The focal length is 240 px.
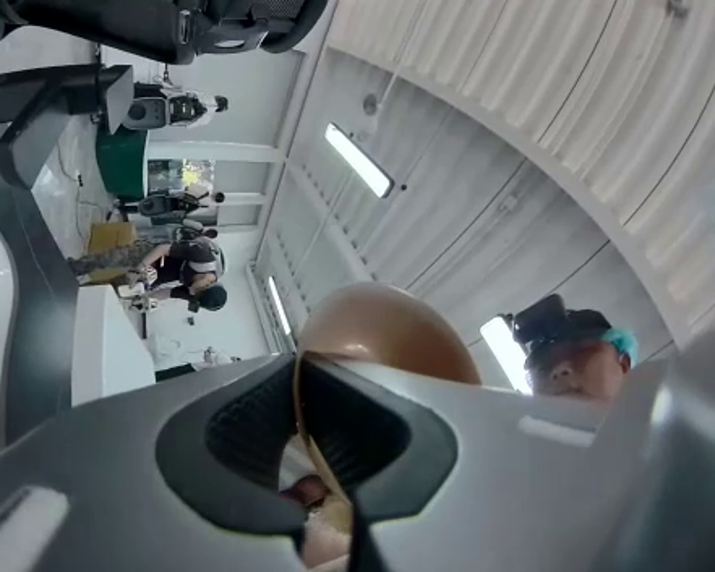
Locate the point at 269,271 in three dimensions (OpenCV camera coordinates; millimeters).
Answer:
(-1878, -280, 5066)

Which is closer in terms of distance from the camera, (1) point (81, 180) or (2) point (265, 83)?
(1) point (81, 180)

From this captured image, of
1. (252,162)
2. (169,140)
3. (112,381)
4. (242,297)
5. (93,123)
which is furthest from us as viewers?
(242,297)

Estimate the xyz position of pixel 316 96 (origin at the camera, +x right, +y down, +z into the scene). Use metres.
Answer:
(-0.463, -2.673, 2.786)

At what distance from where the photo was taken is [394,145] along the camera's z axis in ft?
7.15

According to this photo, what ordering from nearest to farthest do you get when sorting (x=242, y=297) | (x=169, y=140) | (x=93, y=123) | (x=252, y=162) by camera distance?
(x=93, y=123), (x=169, y=140), (x=252, y=162), (x=242, y=297)

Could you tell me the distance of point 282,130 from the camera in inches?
125.58

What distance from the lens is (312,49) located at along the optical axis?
226.7 centimetres

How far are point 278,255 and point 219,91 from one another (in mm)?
3156

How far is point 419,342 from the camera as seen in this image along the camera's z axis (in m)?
0.16

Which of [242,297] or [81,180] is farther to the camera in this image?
[242,297]

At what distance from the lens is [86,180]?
1.32 metres

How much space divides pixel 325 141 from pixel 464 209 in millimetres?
2223

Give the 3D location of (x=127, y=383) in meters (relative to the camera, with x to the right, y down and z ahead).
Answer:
(-1.248, 0.641, 1.010)

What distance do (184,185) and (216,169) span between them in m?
0.61

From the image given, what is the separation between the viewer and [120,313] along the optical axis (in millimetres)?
1055

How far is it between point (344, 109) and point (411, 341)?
3251mm

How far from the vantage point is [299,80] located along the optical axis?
2.58m

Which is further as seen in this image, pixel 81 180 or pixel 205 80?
pixel 205 80

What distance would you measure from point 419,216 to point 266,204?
10.652 ft

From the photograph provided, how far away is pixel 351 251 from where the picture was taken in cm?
300.8

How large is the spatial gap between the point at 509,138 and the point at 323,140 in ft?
8.34

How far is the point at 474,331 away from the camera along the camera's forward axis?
2.02m
